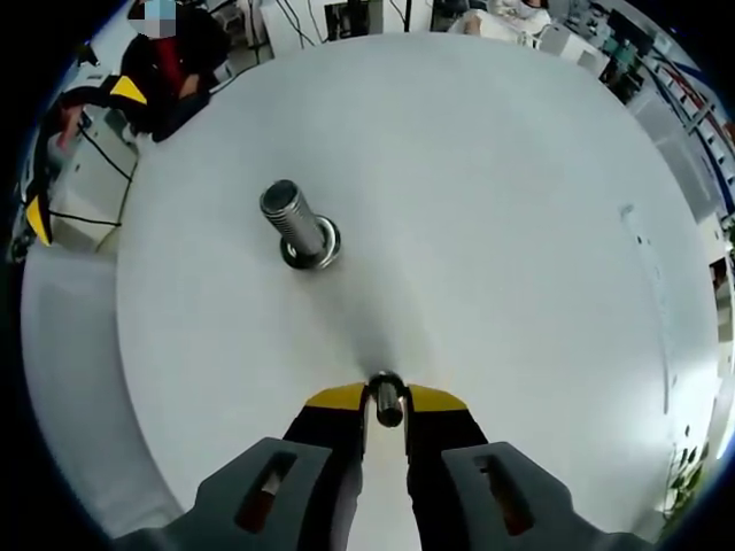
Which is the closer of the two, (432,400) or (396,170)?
(432,400)

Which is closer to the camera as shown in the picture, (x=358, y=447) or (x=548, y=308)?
(x=358, y=447)

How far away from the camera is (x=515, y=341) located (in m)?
0.139

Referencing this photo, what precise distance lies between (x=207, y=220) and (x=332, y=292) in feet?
0.431

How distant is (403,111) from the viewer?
0.192 metres

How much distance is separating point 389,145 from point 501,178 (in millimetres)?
97

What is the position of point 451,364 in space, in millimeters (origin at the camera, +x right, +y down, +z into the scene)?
(46, 51, 137)

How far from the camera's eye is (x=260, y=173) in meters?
0.176

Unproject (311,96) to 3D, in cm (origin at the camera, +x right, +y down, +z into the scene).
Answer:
(-7.0, -20.0, 20.4)

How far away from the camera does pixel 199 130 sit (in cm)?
20.5

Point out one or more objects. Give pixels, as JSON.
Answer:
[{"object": "small metal bolt", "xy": [387, 397]}]

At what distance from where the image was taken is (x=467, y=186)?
16.8cm

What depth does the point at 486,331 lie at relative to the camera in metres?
0.141

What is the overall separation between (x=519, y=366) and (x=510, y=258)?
7.5cm

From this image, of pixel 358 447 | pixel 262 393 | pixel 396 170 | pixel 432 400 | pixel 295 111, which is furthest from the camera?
pixel 295 111

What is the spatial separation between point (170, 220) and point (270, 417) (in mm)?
203

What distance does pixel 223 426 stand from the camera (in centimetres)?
12.7

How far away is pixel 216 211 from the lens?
0.554ft
